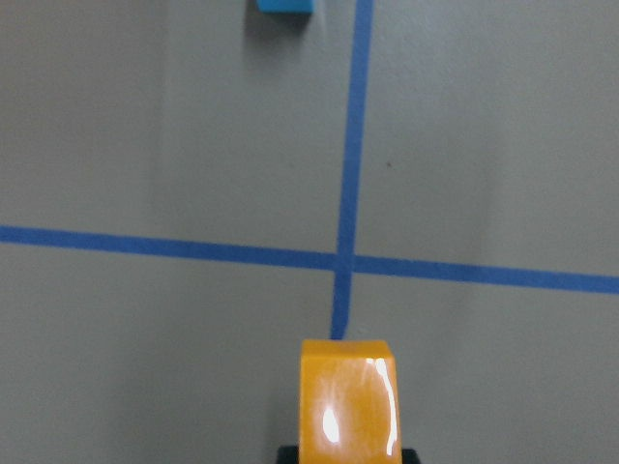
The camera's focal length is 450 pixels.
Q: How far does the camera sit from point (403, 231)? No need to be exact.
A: About 25 cm
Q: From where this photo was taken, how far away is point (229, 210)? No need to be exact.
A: About 26 cm
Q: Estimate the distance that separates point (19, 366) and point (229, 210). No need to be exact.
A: About 15 cm
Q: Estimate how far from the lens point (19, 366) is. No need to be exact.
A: About 26 cm
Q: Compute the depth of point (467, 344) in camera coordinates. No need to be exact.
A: About 25 cm
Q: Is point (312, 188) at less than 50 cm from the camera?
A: Yep
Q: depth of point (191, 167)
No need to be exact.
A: About 26 cm
